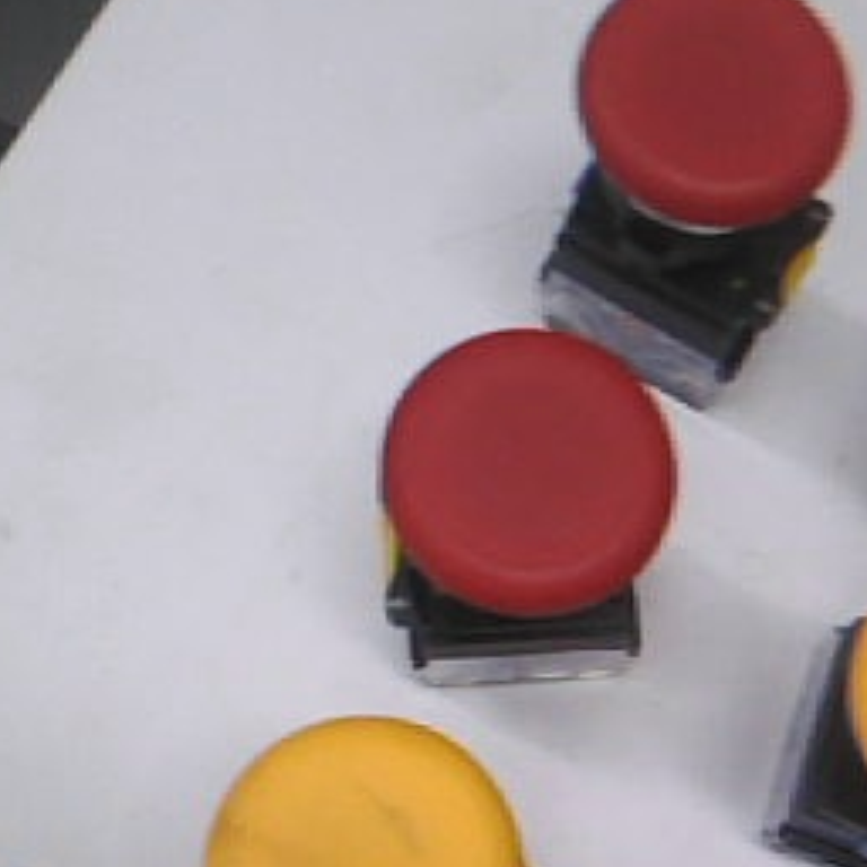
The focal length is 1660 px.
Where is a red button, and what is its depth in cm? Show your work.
Position in the image: (526, 462)
Edge pixels: (384, 472), (675, 472)
Size in the image = 675 − 384 = 291 px
Actual size ≈ 3.7 cm
Distance from the camera = focal length × actual size ÷ size in the image = 1660 × 3.7 ÷ 291 = 21.1 cm
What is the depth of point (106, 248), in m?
0.292
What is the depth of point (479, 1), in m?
0.309
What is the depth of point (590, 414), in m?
0.213
